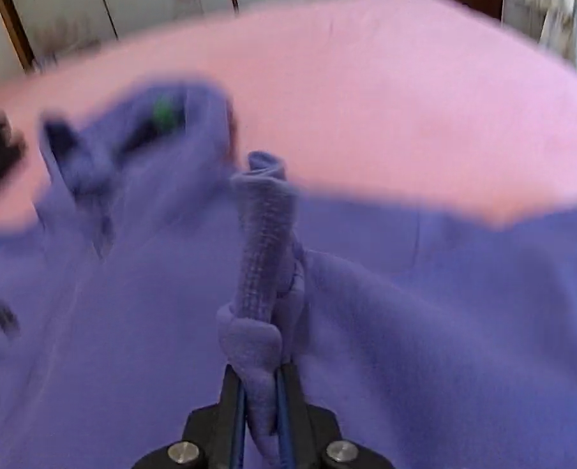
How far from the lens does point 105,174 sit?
0.322 metres

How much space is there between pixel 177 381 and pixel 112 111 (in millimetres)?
343

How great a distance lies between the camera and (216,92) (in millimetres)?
376

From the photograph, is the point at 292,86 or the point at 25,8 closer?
the point at 292,86

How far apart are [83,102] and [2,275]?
524 mm

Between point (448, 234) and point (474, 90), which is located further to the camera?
point (474, 90)

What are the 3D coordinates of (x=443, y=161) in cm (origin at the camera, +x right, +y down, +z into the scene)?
(12.3, -6.0, 29.0)

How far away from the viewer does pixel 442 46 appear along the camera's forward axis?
1.731 feet

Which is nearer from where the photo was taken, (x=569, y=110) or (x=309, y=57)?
(x=569, y=110)

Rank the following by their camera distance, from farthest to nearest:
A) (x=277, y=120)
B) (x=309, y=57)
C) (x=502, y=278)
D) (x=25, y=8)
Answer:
1. (x=25, y=8)
2. (x=309, y=57)
3. (x=277, y=120)
4. (x=502, y=278)

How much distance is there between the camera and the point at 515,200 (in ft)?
0.800

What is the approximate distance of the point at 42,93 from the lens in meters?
0.916

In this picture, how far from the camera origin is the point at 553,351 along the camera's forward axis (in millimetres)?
150

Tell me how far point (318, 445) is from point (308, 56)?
0.581 meters

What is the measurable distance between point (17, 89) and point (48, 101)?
733mm

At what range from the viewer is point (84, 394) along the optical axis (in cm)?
17.9

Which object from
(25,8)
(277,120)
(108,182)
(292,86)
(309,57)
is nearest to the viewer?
(108,182)

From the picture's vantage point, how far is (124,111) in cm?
39.4

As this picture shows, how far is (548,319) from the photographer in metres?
0.163

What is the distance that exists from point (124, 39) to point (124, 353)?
6.765ft

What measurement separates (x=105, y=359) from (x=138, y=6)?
6.587 ft

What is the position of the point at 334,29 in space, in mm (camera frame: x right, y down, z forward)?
(94, -404, 689)

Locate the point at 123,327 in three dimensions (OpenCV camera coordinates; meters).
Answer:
(-0.097, 0.053, 0.211)
